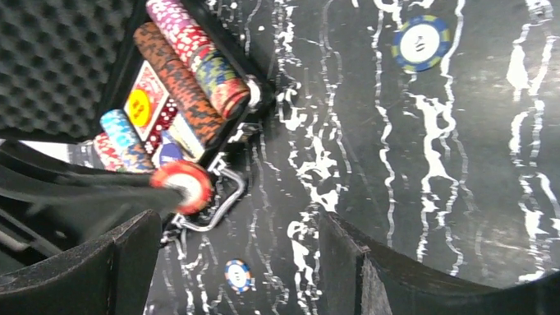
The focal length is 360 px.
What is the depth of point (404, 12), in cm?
27.0
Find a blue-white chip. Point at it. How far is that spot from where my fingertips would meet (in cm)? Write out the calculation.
Where the fingertips would meet: at (237, 218), depth: about 14.9 cm
Blue-white chip: at (420, 47), depth: about 26.4 cm
Ahead = object depth - fingertip depth = 26.4 - 14.9 = 11.5 cm
Right of the fingertips: about 13.1 cm
Down from the fingertips: about -11.4 cm
Distance = sqrt(ahead^2 + right^2 + down^2) = sqrt(11.5^2 + 13.1^2 + (-11.4)^2) = 20.8 cm
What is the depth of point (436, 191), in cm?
27.1
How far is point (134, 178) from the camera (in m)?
0.243
